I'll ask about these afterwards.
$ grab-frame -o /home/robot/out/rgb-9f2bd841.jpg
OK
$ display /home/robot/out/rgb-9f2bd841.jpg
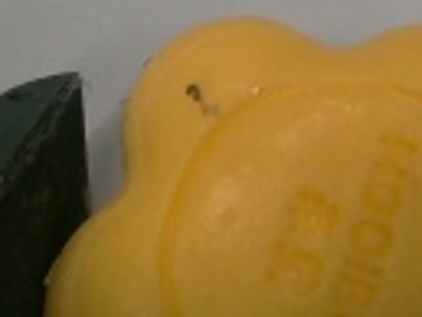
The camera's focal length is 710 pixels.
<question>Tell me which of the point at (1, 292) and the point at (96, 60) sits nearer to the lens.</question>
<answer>The point at (1, 292)</answer>
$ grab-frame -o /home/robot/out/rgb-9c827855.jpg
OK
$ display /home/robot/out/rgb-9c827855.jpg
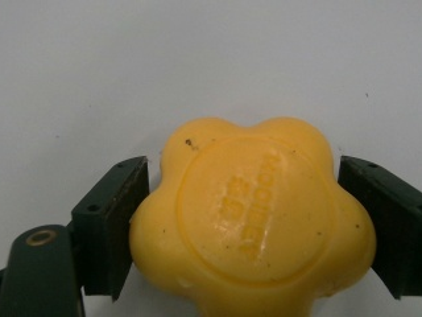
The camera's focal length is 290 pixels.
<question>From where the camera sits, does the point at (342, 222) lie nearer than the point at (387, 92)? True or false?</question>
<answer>True</answer>
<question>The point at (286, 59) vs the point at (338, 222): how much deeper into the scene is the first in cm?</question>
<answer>Approximately 5.8 centimetres</answer>
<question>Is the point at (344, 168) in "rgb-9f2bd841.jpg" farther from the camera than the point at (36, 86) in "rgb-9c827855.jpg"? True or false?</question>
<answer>False</answer>
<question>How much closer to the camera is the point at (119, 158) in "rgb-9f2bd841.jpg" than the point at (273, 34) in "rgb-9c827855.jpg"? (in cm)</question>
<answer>3.3 centimetres</answer>
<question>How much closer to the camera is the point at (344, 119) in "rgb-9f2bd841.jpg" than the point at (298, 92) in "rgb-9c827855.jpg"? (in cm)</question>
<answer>4.6 centimetres</answer>
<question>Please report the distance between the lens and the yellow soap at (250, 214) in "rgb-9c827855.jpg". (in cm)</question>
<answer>Approximately 6.6 centimetres</answer>
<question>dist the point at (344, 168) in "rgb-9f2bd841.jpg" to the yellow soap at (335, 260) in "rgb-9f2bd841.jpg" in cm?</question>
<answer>Approximately 1.0 centimetres</answer>
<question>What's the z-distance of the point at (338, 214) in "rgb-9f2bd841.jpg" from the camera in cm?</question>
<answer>Approximately 7.4 centimetres</answer>
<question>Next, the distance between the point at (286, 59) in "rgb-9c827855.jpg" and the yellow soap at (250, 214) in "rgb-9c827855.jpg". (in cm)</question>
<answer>Approximately 8.6 centimetres</answer>
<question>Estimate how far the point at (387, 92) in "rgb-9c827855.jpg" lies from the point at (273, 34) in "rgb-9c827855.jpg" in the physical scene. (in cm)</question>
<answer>Approximately 5.5 centimetres</answer>
